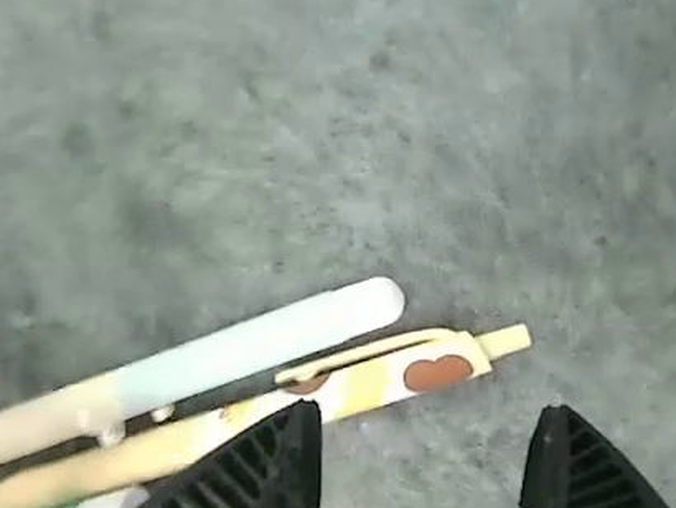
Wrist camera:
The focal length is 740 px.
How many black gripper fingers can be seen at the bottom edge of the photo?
Two black gripper fingers can be seen.
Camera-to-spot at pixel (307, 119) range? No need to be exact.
Roughly 18 centimeters.
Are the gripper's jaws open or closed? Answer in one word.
Open
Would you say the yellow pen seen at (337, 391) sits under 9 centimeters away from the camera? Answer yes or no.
No.
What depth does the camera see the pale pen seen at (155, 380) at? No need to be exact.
Roughly 18 centimeters.
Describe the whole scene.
Slim, pale pens lie side by side on a mottled grey surface at the lower left. One has a rounded white and light-blue end, while another is cream and yellow with brown patches, a clip and a push button. The dark, ridged tips of a gripper reach in from the bottom edge, and the rest of the surface is bare.
